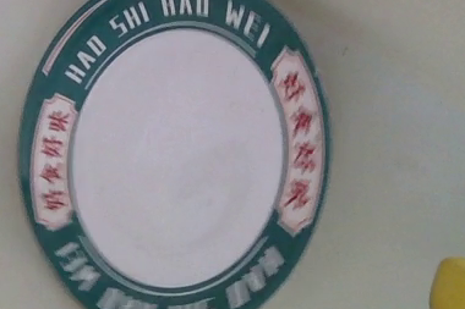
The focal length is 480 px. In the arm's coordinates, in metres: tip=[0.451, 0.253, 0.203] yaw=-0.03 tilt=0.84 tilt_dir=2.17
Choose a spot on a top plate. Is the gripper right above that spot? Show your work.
Top plate: pixel (175, 155)
Spot straight below the gripper: (385, 228)
Offset right in the image ~ -0.093 m
Offset up in the image ~ 0.037 m
Image right, in the arm's axes = (cos(yaw), sin(yaw)) = (cos(-0.03), sin(-0.03)) = (1.000, -0.030)
Image up, in the arm's axes = (-sin(yaw), cos(yaw)) = (0.030, 1.000)
Move = offset right * image right + offset up * image up = -0.093 * (1.000, -0.030) + 0.037 * (0.030, 1.000) = (-0.092, 0.040) m
New position = tip + move = (0.451, 0.253) + (-0.092, 0.040) = (0.359, 0.293) m
Distance to move = sqrt((-0.092)**2 + 0.040**2) = 0.100 m
Lined up (within 0.02 m)? 0.100 >= 0.02, so no
